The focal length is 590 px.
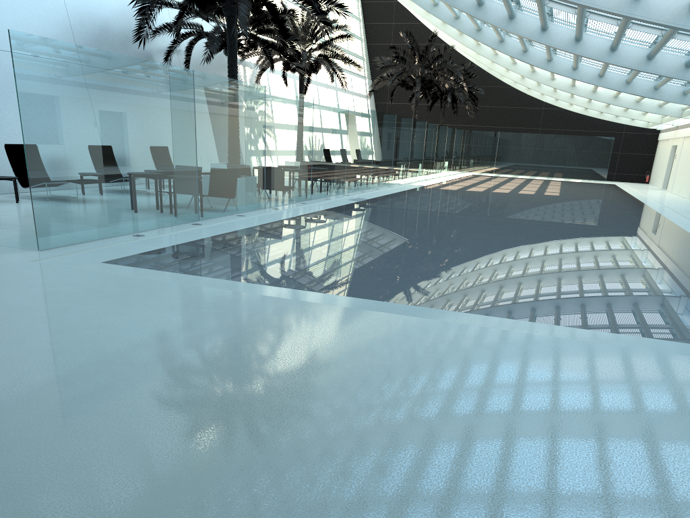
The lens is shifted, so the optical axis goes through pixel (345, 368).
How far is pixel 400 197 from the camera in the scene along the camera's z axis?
19.2 m

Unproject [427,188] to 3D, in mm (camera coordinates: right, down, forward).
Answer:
(3373, -7344, 24004)

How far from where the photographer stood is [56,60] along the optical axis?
7.74 m

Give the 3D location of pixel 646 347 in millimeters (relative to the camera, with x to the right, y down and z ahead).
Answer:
(2797, -198, 5450)

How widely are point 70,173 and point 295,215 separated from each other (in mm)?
5887

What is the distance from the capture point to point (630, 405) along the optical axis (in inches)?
161

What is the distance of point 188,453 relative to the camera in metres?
3.17

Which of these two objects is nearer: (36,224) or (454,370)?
(454,370)

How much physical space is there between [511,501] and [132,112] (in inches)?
351

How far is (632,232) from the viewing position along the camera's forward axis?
45.1ft

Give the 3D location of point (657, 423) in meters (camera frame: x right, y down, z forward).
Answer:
(2.04, 0.36, 3.83)

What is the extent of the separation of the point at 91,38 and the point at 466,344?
56.0 ft

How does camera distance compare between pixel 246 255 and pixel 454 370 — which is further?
pixel 246 255

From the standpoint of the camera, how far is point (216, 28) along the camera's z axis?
1795 centimetres

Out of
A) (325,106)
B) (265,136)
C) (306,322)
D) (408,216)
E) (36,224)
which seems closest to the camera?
(306,322)

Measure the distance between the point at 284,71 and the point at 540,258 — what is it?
67.0 ft

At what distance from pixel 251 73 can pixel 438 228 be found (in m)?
17.2

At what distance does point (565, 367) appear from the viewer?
4.75 meters

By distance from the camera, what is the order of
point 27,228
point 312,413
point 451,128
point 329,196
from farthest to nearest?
point 451,128, point 329,196, point 27,228, point 312,413

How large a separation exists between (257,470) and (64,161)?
7006 mm

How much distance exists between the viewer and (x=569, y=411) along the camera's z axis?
12.9 feet

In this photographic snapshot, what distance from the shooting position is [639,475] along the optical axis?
10.5 ft

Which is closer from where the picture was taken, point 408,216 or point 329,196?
point 408,216
